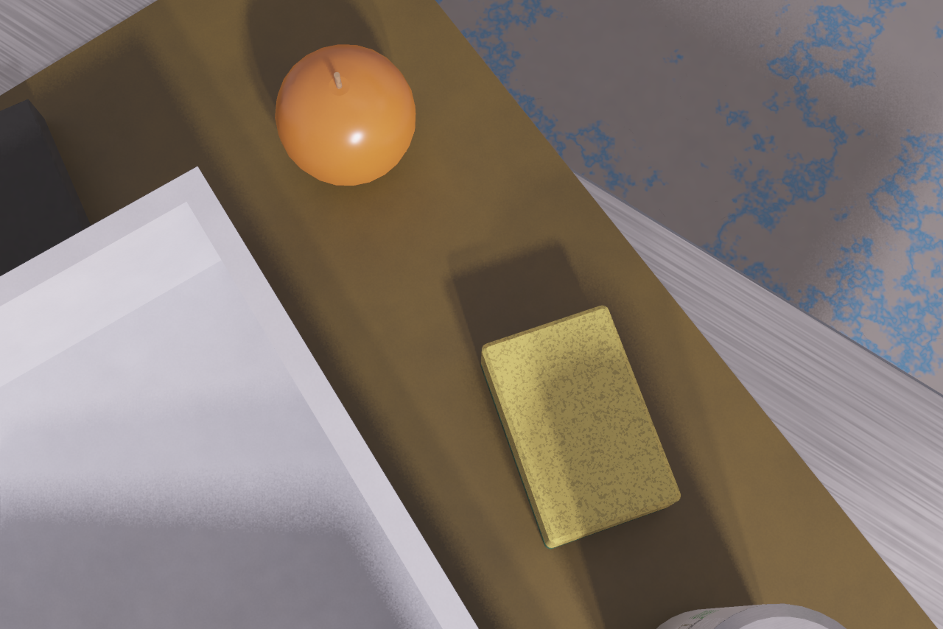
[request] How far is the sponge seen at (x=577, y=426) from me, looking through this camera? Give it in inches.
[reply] 18.4 inches.
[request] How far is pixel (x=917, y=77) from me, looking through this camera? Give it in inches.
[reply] 50.4 inches.
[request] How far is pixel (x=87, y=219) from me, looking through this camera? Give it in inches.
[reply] 20.5 inches.
